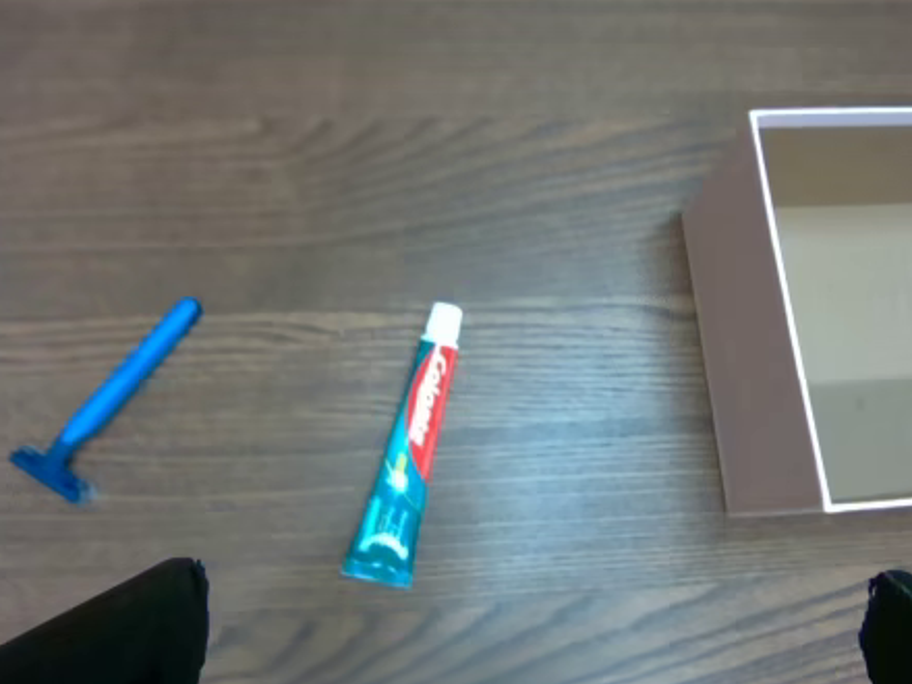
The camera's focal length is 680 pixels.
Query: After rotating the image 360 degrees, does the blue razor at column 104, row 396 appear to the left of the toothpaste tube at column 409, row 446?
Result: Yes.
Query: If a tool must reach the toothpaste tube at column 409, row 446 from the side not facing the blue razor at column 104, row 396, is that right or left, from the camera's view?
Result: Right.
